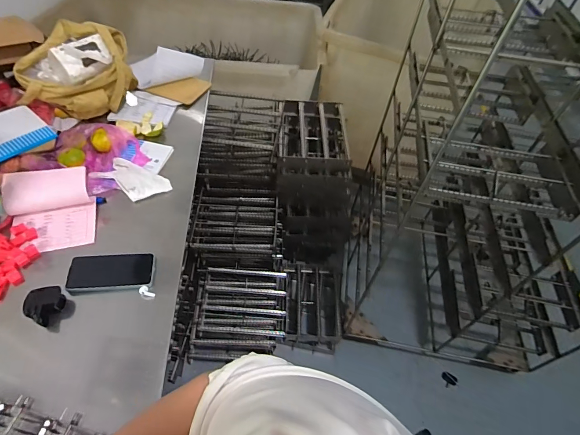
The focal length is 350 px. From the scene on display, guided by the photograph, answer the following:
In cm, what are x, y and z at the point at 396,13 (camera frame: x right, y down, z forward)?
(69.1, -132.6, 229.1)

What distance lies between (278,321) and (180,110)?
2.601 feet

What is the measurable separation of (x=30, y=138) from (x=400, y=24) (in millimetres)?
2340

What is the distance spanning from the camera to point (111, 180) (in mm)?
804

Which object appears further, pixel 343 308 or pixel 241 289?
pixel 343 308

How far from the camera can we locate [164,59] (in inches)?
41.54

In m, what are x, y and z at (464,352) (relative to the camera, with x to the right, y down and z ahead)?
(0.711, 0.551, 1.455)

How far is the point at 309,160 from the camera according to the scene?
3.835ft

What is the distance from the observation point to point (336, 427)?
21.0cm

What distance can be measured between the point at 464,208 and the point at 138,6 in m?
1.777

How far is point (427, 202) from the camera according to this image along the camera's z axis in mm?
1611

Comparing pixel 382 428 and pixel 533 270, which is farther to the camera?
pixel 533 270

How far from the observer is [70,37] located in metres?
0.906

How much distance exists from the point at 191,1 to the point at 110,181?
1.361m

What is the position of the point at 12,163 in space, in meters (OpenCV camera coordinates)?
(-0.662, -0.128, 0.788)

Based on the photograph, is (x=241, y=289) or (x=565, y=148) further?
(x=241, y=289)

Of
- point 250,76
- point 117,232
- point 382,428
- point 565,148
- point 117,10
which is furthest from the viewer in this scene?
point 117,10

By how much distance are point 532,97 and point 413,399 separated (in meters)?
1.158

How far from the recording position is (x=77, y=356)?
2.909 feet

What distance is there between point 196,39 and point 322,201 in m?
1.195

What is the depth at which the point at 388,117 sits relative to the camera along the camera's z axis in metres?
1.303

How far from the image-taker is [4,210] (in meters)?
0.698

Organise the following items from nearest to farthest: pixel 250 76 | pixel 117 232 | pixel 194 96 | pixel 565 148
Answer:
pixel 117 232 < pixel 565 148 < pixel 194 96 < pixel 250 76
